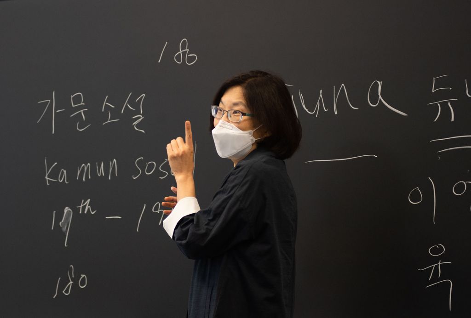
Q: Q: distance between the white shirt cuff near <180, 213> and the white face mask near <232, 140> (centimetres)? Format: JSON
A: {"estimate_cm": 23.2}
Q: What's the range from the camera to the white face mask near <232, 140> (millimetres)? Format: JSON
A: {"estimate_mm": 1665}
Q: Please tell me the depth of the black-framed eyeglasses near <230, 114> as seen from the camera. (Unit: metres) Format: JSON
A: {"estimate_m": 1.667}
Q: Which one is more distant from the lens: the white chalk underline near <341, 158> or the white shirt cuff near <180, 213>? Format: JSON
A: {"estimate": "white chalk underline"}
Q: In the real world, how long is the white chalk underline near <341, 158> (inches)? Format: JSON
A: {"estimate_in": 9.3}
